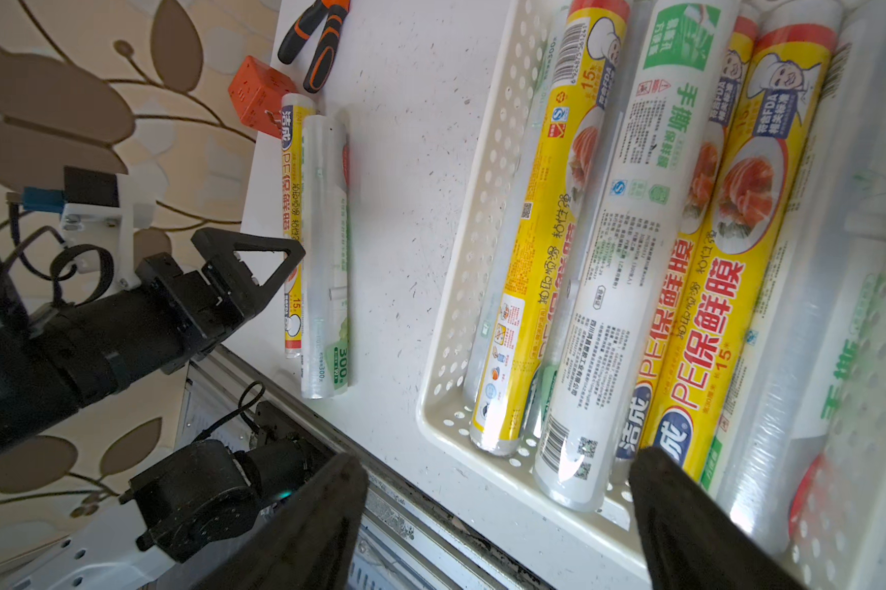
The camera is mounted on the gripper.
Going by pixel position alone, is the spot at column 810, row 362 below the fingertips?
no

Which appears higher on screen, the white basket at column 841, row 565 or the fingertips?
the fingertips

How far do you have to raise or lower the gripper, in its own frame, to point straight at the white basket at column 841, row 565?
97 mm down

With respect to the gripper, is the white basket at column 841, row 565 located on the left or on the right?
right

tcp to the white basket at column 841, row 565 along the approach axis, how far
27 mm

